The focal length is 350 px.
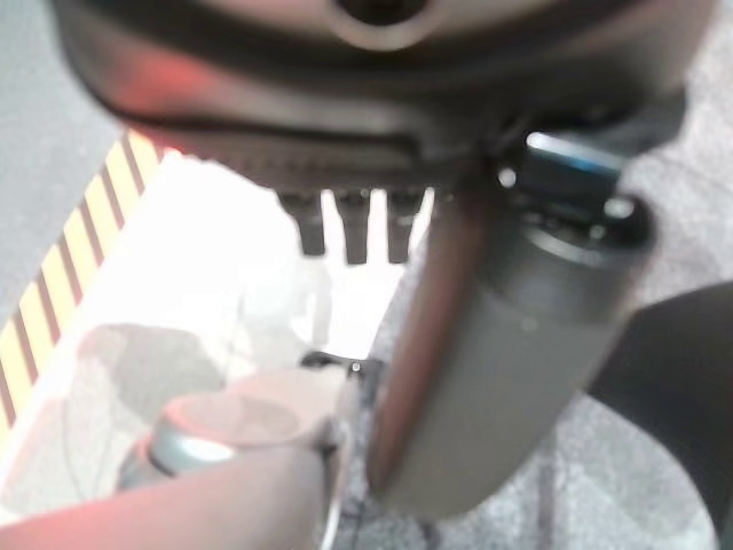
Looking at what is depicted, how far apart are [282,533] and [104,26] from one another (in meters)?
0.128

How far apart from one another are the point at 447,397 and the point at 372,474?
1.96 inches

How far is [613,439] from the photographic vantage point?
20.40 inches

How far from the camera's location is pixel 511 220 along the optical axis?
0.163 feet

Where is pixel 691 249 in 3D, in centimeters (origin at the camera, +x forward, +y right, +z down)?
(58.8, 52.1, -6.8)

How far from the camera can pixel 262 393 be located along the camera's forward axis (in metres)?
0.226

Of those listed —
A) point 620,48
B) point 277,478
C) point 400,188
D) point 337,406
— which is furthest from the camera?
point 337,406

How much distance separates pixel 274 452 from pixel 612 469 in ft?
1.862

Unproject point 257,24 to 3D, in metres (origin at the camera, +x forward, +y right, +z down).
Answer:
(0.039, -0.014, -0.030)

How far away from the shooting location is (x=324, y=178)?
6.6 cm

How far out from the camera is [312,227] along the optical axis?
154mm

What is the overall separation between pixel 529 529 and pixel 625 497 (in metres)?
0.154

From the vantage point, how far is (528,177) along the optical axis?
0.050 m

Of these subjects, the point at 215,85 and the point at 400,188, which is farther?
the point at 400,188

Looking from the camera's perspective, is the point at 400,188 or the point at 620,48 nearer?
the point at 620,48

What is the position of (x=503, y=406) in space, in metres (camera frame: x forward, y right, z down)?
(0.063, 0.022, 0.021)

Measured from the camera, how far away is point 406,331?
0.077 m

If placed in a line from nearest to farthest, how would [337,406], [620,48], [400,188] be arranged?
[620,48], [400,188], [337,406]

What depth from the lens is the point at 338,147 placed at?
0.054 m

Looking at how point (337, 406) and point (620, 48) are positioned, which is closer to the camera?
point (620, 48)

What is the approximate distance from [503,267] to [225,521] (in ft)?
0.337

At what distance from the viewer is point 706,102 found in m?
0.637

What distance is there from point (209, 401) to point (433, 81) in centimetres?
17.0
